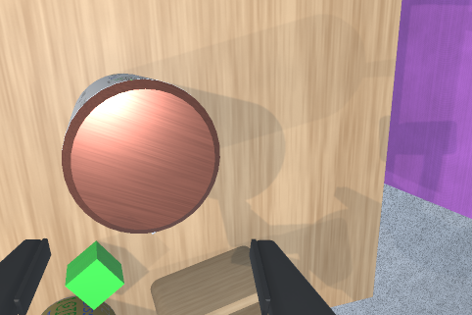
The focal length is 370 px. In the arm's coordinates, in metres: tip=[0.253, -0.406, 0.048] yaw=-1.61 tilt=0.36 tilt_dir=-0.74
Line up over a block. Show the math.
Block: at (94, 275)
Going straight down, the gripper lands at: (135, 202)
Error right in the image ≈ -0.022 m
Error up in the image ≈ -0.084 m
Image right, in the arm's axes = (cos(yaw), sin(yaw)) = (cos(-1.61), sin(-1.61)) = (-0.039, -0.999)
Image up, in the arm's axes = (-sin(yaw), cos(yaw)) = (0.999, -0.039)
Move = error right · image right + error up · image up = -0.022 · (-0.039, -0.999) + (-0.084) · (0.999, -0.039) = (-0.083, 0.025) m
New position = tip + move = (0.253, -0.406) + (-0.083, 0.025) = (0.170, -0.381) m
Length of the move = √((-0.083)² + 0.025²) = 0.087 m
Lined up before moving (within 0.02 m)? 0.087 ≥ 0.02, so no
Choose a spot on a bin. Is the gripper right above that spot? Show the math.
Bin: at (210, 301)
Going straight down, the gripper lands at: (135, 202)
Error right in the image ≈ 0.058 m
Error up in the image ≈ -0.103 m
Image right, in the arm's axes = (cos(yaw), sin(yaw)) = (cos(-1.61), sin(-1.61)) = (-0.039, -0.999)
Image up, in the arm's axes = (-sin(yaw), cos(yaw)) = (0.999, -0.039)
Move = error right · image right + error up · image up = 0.058 · (-0.039, -0.999) + (-0.103) · (0.999, -0.039) = (-0.105, -0.054) m
New position = tip + move = (0.253, -0.406) + (-0.105, -0.054) = (0.148, -0.460) m
Length of the move = √((-0.105)² + (-0.054)²) = 0.118 m
Lined up (within 0.02 m)? 0.118 ≥ 0.02, so no
